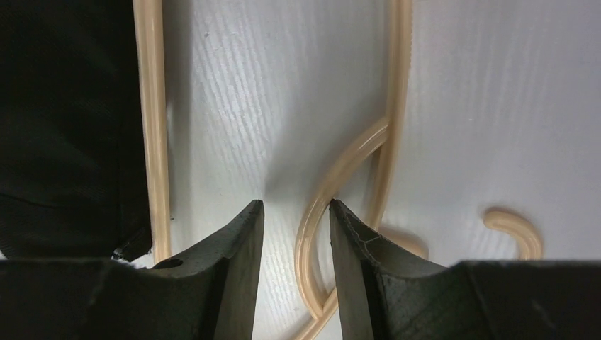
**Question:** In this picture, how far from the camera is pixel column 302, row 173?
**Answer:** 0.148 metres, roughly.

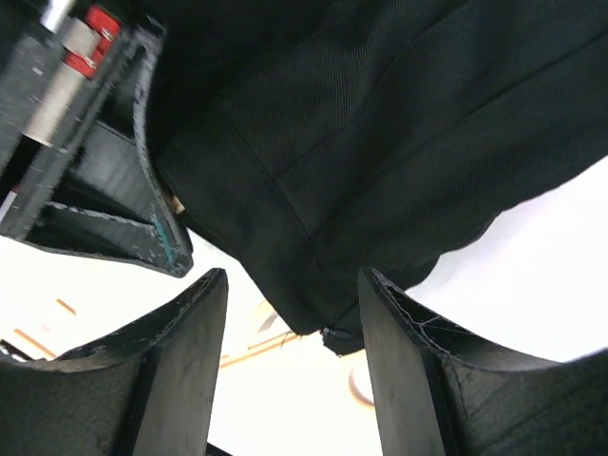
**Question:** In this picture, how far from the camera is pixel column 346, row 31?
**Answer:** 0.202 metres, roughly.

